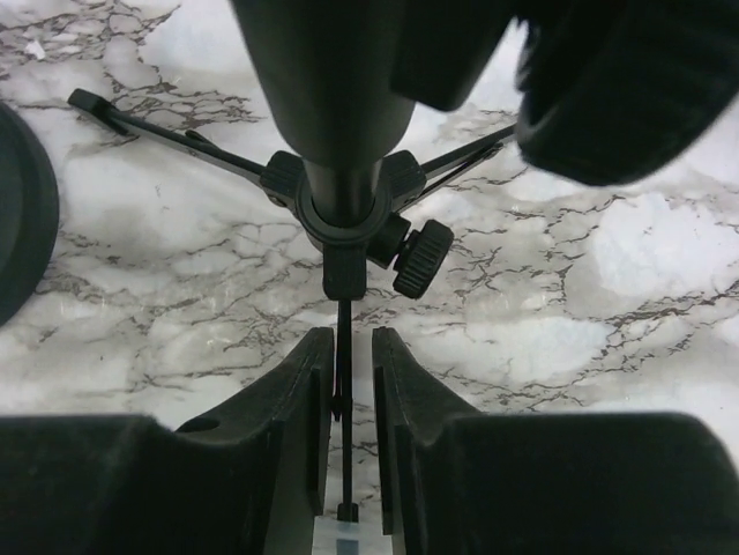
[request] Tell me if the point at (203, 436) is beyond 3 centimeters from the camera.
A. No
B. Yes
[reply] B. Yes
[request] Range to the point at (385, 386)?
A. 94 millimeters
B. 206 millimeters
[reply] A. 94 millimeters
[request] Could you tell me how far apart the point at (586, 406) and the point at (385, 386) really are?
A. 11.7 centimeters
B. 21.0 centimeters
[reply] A. 11.7 centimeters
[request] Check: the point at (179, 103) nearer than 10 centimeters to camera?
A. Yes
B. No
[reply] B. No
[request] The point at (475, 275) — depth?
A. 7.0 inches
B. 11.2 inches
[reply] A. 7.0 inches
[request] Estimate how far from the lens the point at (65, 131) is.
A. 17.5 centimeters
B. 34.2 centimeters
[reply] A. 17.5 centimeters
